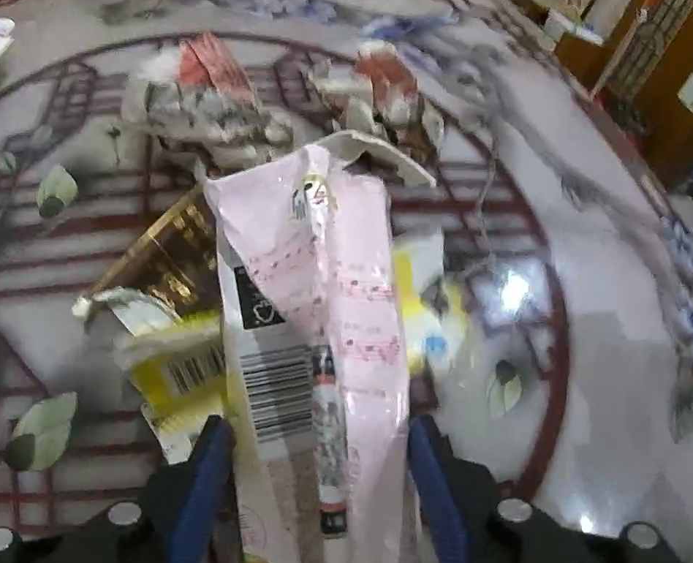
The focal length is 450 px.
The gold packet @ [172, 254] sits 17.6 centimetres from the camera.
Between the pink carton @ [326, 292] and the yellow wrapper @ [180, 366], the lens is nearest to the pink carton.
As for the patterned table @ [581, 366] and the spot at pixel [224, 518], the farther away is the patterned table @ [581, 366].
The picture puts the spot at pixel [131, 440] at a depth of 15.3 centimetres.
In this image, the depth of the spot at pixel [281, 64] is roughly 31.9 centimetres.
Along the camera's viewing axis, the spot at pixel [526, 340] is 22.6 centimetres out.
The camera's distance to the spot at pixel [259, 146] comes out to 21.3 centimetres.
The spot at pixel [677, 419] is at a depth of 22.3 centimetres.
